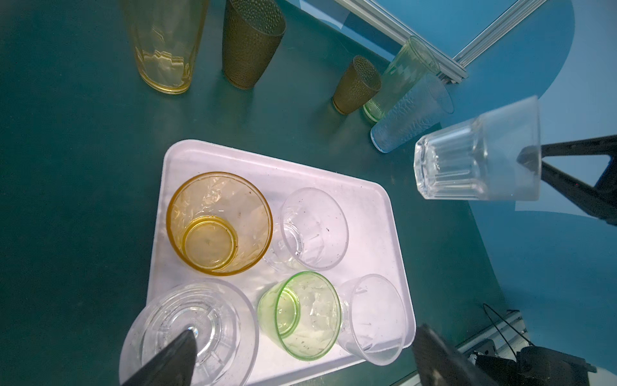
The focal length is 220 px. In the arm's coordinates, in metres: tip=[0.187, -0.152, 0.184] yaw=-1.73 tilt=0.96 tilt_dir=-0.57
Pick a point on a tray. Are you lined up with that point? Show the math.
Tray: at (193, 157)
Where the gripper would land if it went straight down: (222, 319)
Offset right in the image ≈ -0.057 m
Offset up in the image ≈ 0.166 m
Image right, in the arm's axes = (cos(yaw), sin(yaw)) = (cos(-1.73), sin(-1.73)) = (-0.159, -0.987)
Image up, in the arm's axes = (-sin(yaw), cos(yaw)) = (0.987, -0.159)
Move = offset right × image right + offset up × image up = -0.057 × (-0.159, -0.987) + 0.166 × (0.987, -0.159) = (0.173, 0.030) m
Goal = tip + move = (0.187, -0.152) + (0.173, 0.030) = (0.360, -0.122) m
Distance to move = √(0.173² + 0.030²) = 0.176 m
Lined up (within 0.02 m)? 0.176 ≥ 0.02, so no
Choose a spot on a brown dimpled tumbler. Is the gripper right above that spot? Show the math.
Brown dimpled tumbler: at (260, 15)
Where the gripper would land if it went straight down: (222, 319)
Offset right in the image ≈ -0.014 m (as if seen from straight overhead; perspective puts the point's pixel right of the landing spot)
Offset up in the image ≈ 0.342 m
Image right, in the arm's axes = (cos(yaw), sin(yaw)) = (cos(-1.73), sin(-1.73)) = (-0.159, -0.987)
Image up, in the arm's axes = (-sin(yaw), cos(yaw)) = (0.987, -0.159)
Move = offset right × image right + offset up × image up = -0.014 × (-0.159, -0.987) + 0.342 × (0.987, -0.159) = (0.340, -0.041) m
Goal = tip + move = (0.187, -0.152) + (0.340, -0.041) = (0.527, -0.193) m
Distance to move = √(0.340² + (-0.041)²) = 0.342 m
Lined up (within 0.02 m)? 0.342 ≥ 0.02, so no
